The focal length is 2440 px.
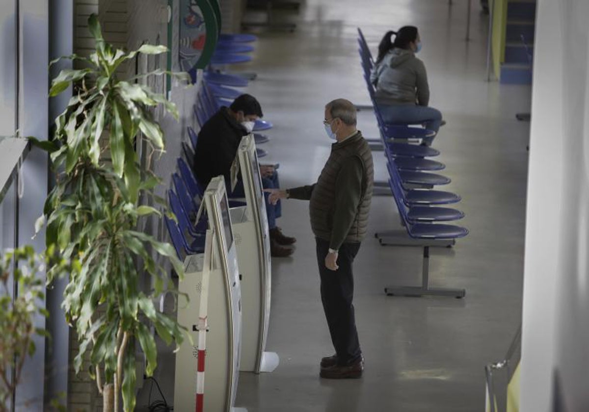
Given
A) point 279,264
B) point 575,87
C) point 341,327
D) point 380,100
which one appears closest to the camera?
point 575,87

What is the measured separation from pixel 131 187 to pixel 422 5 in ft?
114

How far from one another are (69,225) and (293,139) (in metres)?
16.6

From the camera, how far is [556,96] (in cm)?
914

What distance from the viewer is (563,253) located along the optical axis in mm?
9391

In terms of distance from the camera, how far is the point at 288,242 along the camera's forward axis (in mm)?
19375

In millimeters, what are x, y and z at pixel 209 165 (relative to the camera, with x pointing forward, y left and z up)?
(17844, 620, 300)

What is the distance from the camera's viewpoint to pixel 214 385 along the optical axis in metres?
12.7

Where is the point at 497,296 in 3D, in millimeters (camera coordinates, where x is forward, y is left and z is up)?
(17437, -1453, -645)

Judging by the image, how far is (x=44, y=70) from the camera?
412 inches

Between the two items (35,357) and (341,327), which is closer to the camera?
(35,357)

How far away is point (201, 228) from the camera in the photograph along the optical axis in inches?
679

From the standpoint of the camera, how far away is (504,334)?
52.4 feet

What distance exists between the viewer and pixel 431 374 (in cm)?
1468

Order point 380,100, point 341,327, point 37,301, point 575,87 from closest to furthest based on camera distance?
point 575,87, point 37,301, point 341,327, point 380,100

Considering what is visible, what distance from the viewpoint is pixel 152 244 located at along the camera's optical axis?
9.19 meters

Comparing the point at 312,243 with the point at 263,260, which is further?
the point at 312,243

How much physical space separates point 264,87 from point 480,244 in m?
11.1

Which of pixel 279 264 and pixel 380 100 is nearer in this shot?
pixel 279 264

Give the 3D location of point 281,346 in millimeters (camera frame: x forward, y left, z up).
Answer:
(15461, 83, -890)

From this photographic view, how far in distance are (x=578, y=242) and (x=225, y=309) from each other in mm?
3834

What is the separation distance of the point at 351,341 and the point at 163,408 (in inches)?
58.1

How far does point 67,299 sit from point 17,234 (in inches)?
55.7
